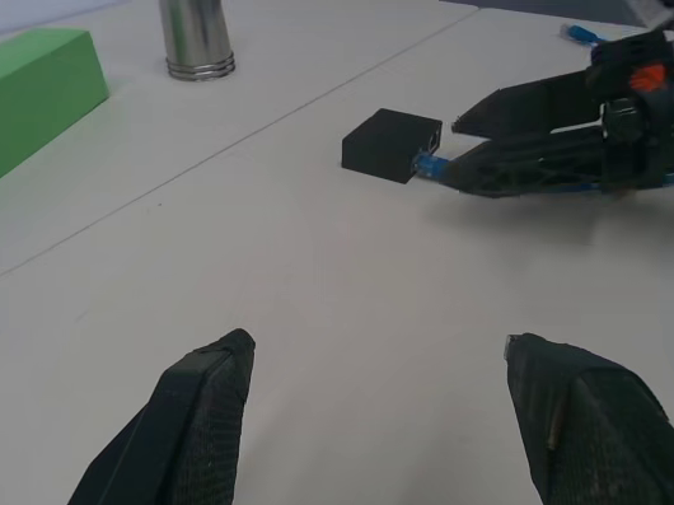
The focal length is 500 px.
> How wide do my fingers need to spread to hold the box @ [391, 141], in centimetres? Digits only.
5.1
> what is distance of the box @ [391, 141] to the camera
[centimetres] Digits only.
29.7
